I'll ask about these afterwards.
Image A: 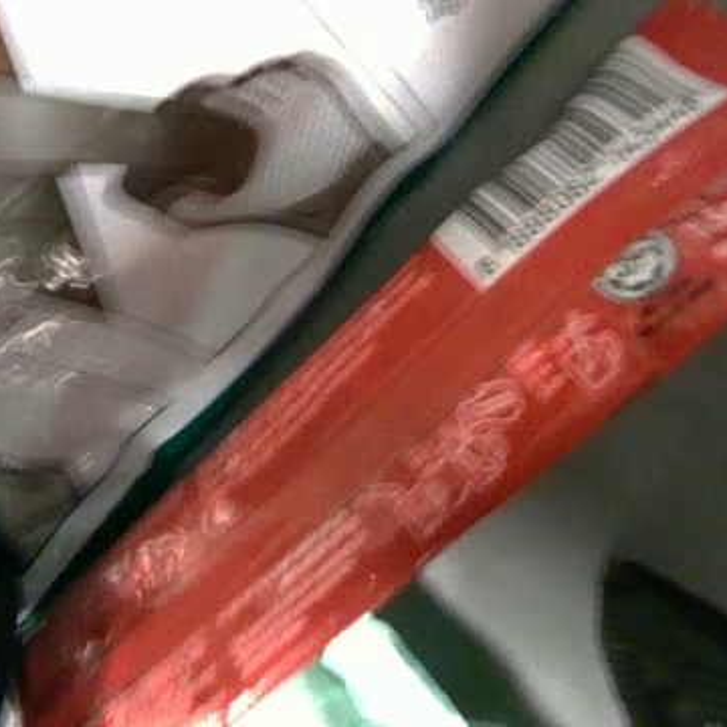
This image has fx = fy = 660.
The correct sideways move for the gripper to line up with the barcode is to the right.
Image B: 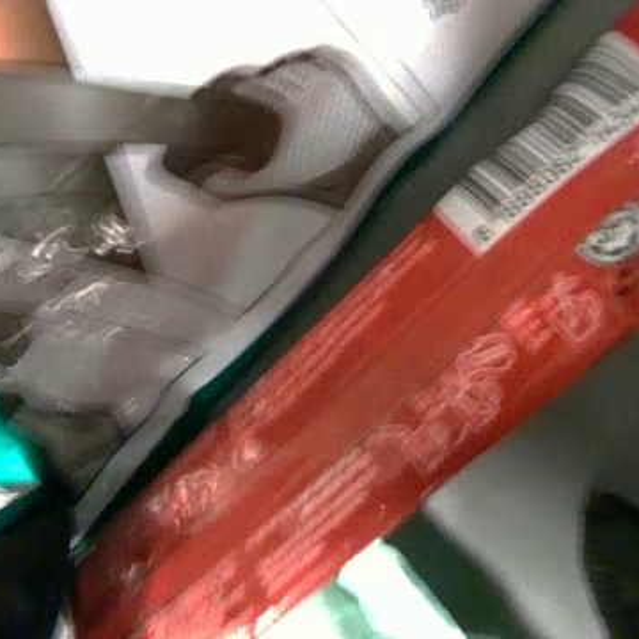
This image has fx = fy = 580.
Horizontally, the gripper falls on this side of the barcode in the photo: left
